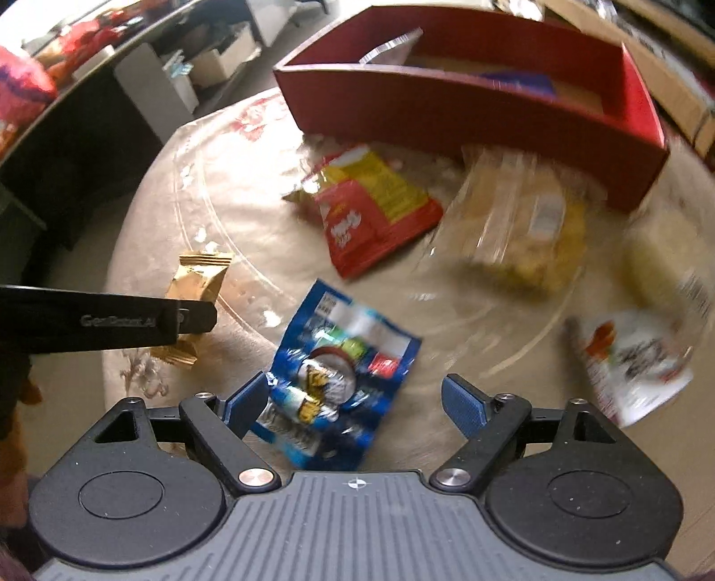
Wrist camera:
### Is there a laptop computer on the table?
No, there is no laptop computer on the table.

### Looking at this photo, what's the depth of pixel x=327, y=187? Give it in cm.
19.2 cm

### At what distance from the camera does the crumpled blue snack packet at x=339, y=357 appear? Give it in cm.
15.9 cm

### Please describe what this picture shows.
The picture shows a black gripper with two blue-padded fingers above a table on which several packaged items and an open dark red box are placed.

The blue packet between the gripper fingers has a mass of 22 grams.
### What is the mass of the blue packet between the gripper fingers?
22 grams

